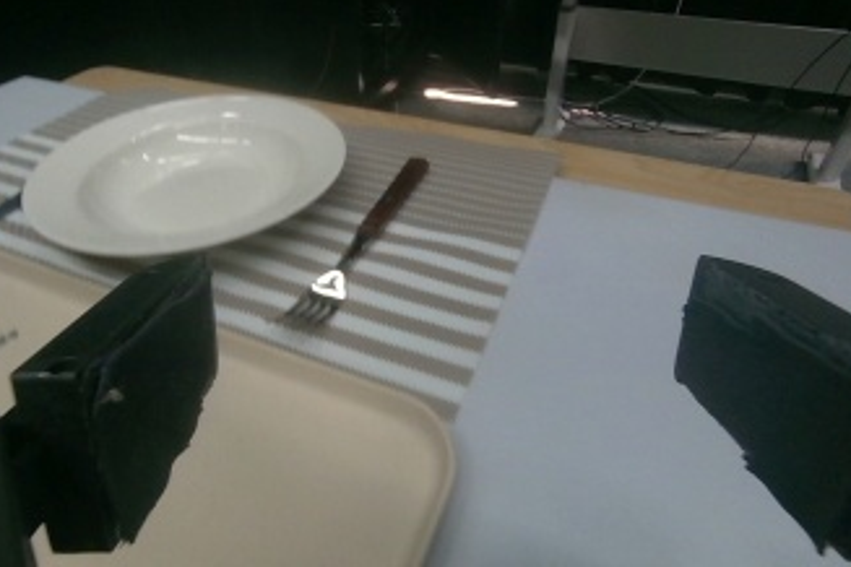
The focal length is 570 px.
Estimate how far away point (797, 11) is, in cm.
161.2
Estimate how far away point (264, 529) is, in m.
0.221
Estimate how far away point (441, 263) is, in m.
0.347
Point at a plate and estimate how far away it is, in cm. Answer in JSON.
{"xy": [178, 178], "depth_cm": 42.5}
